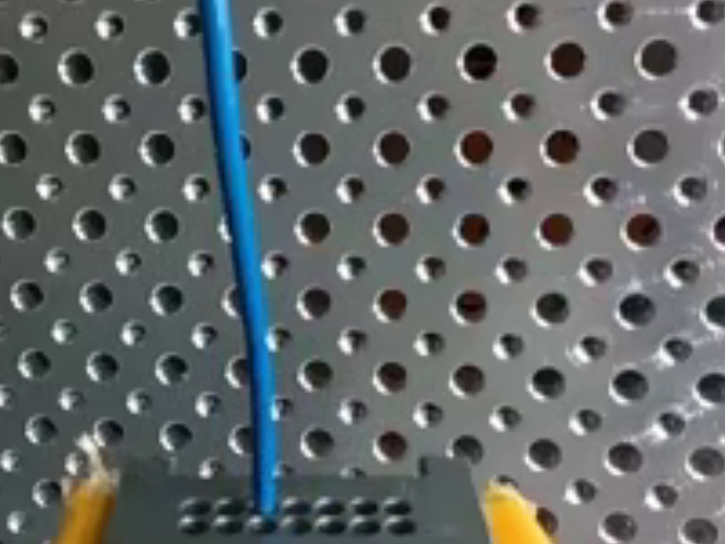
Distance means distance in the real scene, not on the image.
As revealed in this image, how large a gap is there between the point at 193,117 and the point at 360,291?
62 mm

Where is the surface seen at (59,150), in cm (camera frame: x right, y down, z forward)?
(-7.9, -3.2, 28.3)

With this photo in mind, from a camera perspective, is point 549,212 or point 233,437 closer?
point 549,212

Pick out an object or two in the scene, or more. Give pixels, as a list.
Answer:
- blue cable [233, 208]

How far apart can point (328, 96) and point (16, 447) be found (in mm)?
135

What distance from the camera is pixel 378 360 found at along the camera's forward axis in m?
0.288

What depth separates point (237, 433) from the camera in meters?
0.300

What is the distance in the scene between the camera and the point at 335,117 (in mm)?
273

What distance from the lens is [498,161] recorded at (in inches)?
10.70

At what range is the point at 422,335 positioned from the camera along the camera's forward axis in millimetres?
285

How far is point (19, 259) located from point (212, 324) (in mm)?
55

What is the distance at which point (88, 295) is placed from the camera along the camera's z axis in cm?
29.5

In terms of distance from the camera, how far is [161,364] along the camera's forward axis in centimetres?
29.5

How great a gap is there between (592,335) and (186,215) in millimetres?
108

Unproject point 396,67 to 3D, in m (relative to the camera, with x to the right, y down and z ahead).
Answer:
(0.008, -0.050, 0.273)

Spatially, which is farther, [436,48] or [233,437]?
[233,437]

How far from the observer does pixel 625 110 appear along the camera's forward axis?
0.871 feet
